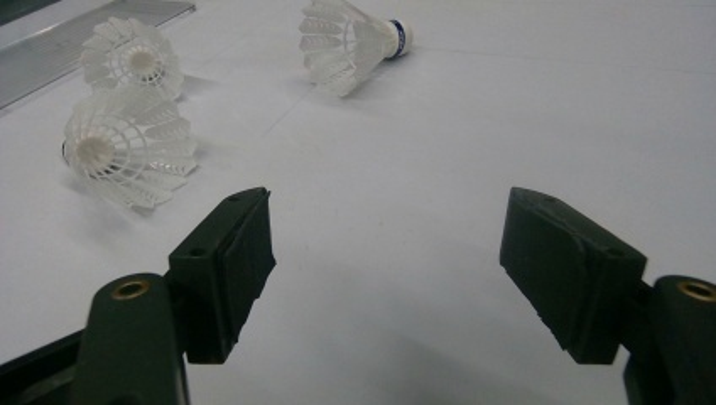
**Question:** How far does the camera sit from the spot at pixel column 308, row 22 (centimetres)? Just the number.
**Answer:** 25.3

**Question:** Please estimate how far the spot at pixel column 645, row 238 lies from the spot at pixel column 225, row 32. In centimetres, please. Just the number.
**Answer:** 37.2

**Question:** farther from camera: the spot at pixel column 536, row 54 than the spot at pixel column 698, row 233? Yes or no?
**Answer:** Yes

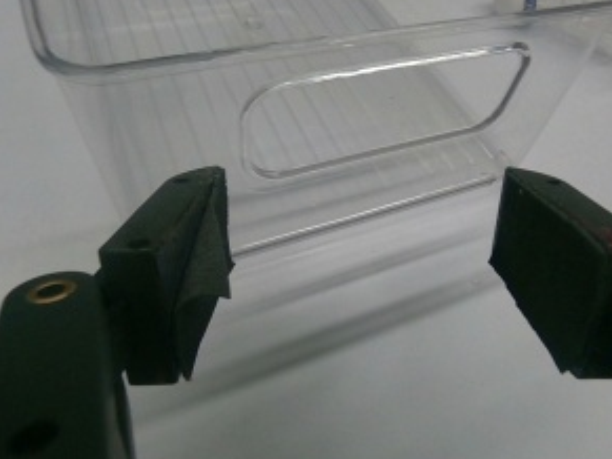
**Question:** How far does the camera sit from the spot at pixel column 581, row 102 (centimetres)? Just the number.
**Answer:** 22.6

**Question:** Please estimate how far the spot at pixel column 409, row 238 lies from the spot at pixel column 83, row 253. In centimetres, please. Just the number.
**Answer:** 11.3

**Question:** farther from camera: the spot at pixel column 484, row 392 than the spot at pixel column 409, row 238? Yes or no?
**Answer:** No

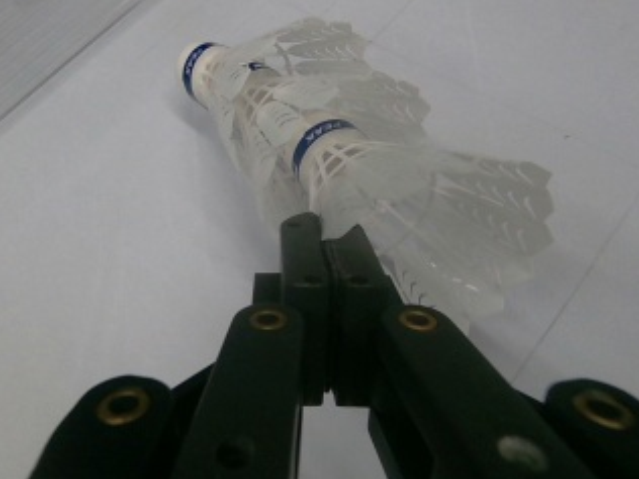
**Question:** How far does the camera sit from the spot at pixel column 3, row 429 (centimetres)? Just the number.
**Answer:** 14.5

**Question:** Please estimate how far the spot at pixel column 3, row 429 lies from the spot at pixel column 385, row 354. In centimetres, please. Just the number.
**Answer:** 15.0

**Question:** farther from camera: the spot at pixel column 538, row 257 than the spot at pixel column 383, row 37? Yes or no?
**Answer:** No

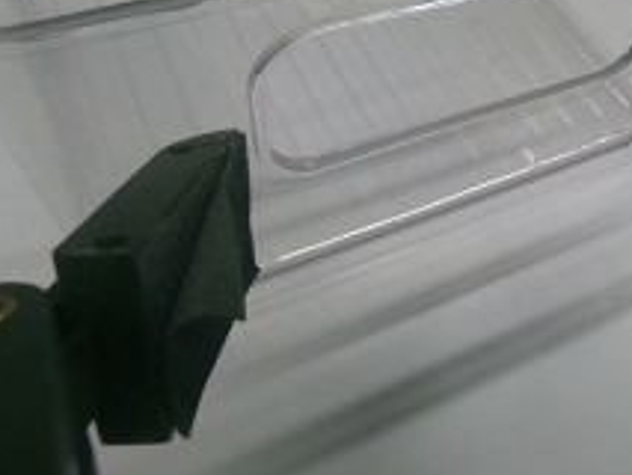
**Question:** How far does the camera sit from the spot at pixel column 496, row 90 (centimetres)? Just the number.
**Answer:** 18.2

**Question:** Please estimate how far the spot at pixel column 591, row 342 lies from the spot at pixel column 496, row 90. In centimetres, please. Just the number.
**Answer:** 7.9

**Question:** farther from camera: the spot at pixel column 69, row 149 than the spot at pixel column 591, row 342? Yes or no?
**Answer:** No

